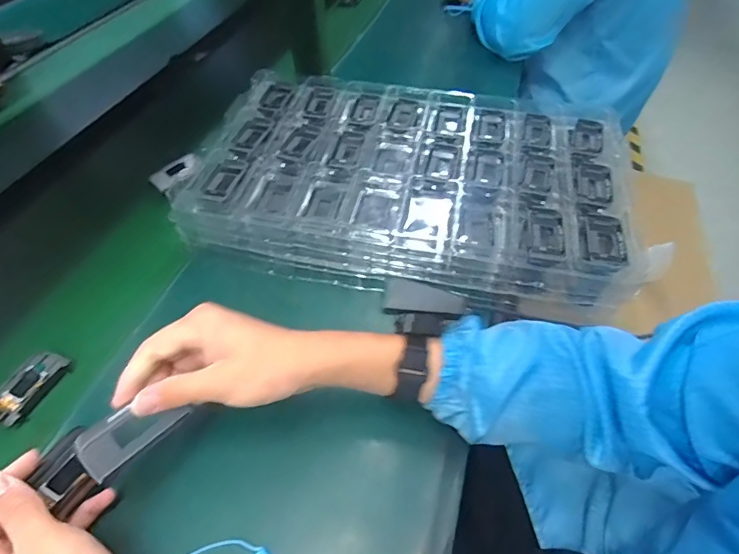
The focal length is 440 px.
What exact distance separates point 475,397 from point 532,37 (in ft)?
2.439

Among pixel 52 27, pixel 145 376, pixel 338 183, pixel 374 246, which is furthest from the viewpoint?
pixel 52 27

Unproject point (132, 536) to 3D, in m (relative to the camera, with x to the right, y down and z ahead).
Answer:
(-0.191, 0.209, 0.353)

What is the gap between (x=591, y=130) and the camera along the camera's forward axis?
0.572 meters

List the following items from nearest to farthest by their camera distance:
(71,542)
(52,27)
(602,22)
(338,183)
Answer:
(71,542) < (338,183) < (602,22) < (52,27)

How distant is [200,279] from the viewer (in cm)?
52.5

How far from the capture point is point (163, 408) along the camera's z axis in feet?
1.070

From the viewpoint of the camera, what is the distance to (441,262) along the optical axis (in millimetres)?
464

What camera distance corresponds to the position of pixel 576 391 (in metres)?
0.336

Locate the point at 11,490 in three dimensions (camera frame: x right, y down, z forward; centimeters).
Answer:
(-24.0, 14.3, 29.4)

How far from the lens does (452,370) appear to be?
1.131 feet

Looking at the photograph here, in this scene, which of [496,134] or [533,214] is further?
[496,134]

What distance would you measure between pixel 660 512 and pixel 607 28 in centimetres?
88.1

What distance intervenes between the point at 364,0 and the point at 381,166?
3.353 feet

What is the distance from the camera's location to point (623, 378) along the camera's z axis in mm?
300

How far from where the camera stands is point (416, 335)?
0.357m

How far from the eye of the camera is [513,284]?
45.7 centimetres

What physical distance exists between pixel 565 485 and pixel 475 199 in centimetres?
34.6

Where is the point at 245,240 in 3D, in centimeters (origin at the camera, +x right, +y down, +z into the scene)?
(-13.9, -4.1, 49.4)

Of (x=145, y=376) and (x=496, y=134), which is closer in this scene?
(x=145, y=376)

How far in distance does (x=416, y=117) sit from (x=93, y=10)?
1575 mm

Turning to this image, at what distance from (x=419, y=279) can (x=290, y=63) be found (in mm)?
419

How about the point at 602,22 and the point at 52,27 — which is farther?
the point at 52,27
